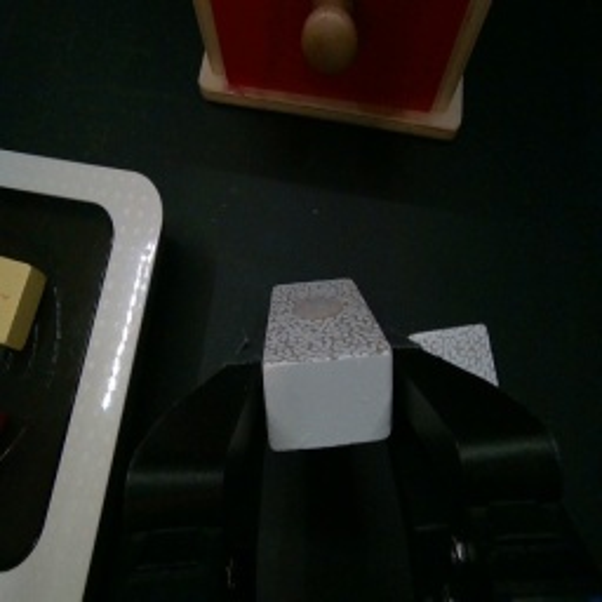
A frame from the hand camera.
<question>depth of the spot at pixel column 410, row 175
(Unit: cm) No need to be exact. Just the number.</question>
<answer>21</answer>
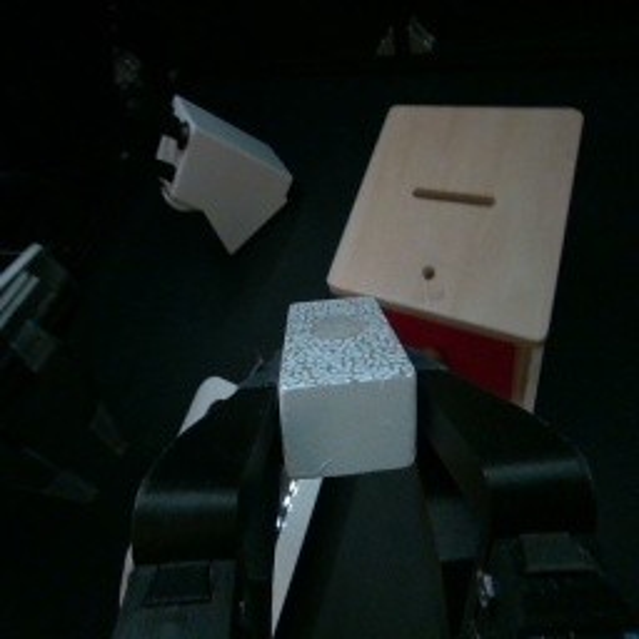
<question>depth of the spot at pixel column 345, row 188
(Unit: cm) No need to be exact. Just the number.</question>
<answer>51</answer>
